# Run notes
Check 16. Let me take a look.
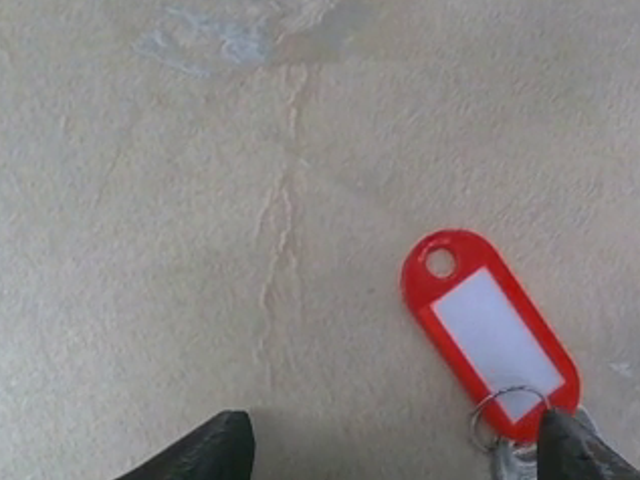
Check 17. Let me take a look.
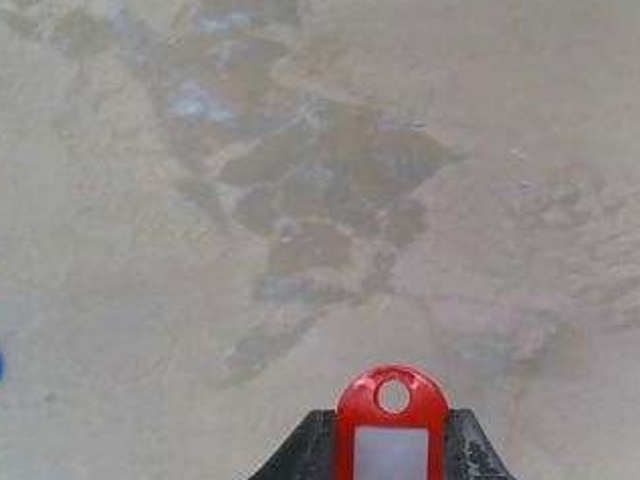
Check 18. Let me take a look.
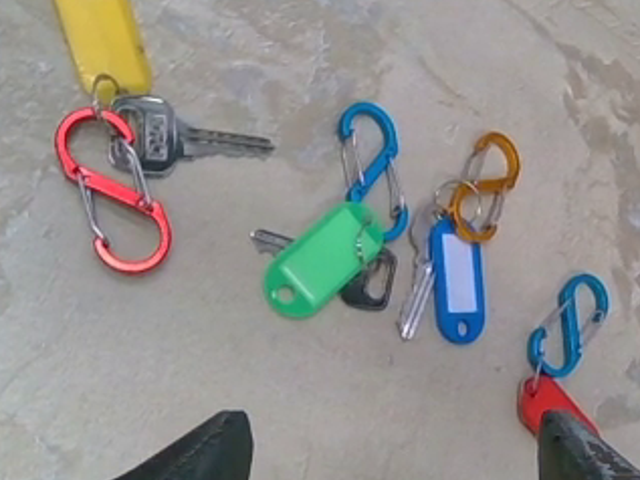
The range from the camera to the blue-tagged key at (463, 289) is 29.1 cm.
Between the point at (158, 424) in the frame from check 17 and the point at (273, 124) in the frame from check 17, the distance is 11.1 cm.
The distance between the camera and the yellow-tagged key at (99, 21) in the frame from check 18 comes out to 25.9 cm.
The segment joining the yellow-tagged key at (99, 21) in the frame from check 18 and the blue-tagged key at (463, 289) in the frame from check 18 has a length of 15.1 cm.
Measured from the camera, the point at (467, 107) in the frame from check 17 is 30.5 cm away.
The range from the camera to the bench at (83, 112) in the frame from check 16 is 15.5 cm.
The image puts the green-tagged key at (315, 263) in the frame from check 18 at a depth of 26.7 cm.
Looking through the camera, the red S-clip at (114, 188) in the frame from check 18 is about 24.6 cm away.
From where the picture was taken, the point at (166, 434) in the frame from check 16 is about 15.4 cm away.
